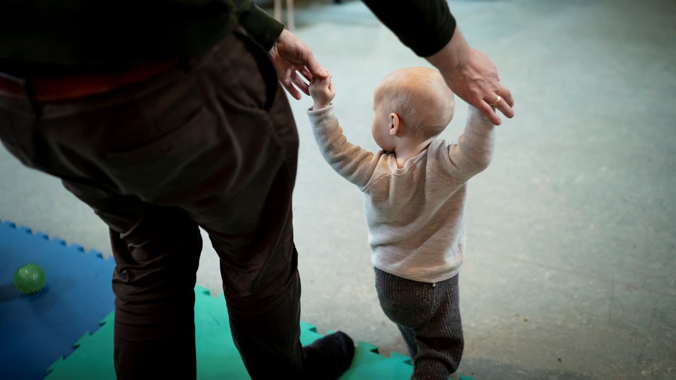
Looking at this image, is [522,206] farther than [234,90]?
Yes

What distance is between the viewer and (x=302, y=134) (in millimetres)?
2631

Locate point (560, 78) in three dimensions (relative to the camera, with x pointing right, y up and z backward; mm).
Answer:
(1225, 617, -3109)

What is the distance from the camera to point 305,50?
3.61 ft

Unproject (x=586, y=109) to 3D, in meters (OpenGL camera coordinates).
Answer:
(1.20, 0.39, -2.73)

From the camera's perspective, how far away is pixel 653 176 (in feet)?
7.03

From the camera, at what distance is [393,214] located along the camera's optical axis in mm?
1093

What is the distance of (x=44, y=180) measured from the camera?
233 centimetres

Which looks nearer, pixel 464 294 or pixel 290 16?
pixel 464 294

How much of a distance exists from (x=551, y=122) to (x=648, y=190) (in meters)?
0.66

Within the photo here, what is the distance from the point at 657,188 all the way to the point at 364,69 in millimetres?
1770

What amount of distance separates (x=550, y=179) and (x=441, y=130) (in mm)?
1234

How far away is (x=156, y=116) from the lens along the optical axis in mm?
659

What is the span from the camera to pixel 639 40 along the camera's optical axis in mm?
3670

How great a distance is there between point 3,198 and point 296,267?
1716mm

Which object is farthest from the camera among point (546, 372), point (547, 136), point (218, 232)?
point (547, 136)

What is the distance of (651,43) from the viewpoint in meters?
3.60

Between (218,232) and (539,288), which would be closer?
(218,232)

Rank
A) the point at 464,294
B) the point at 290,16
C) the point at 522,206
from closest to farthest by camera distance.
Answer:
the point at 464,294
the point at 522,206
the point at 290,16

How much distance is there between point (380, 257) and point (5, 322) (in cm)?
104

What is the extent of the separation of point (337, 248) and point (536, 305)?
0.62m

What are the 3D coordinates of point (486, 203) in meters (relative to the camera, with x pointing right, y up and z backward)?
(0.53, -0.05, -2.02)

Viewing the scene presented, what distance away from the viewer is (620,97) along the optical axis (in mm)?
2844
